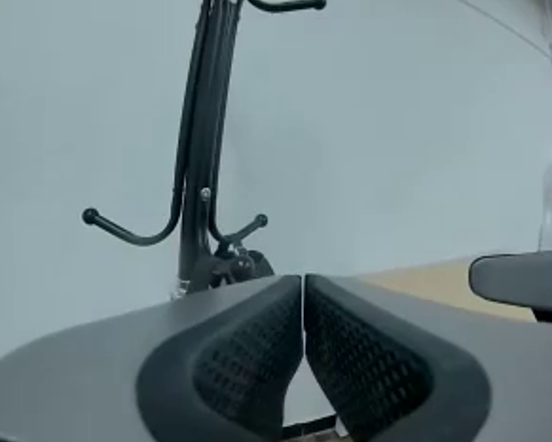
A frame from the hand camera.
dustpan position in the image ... Dustpan not found.
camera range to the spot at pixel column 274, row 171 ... 958 mm.
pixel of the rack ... column 213, row 74
